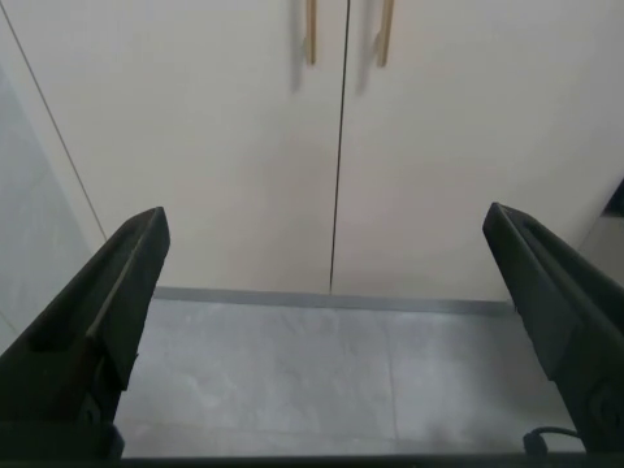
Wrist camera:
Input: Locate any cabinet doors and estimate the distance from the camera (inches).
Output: (196, 143), 23.3 inches
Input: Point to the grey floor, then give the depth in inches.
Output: (261, 377), 31.1 inches
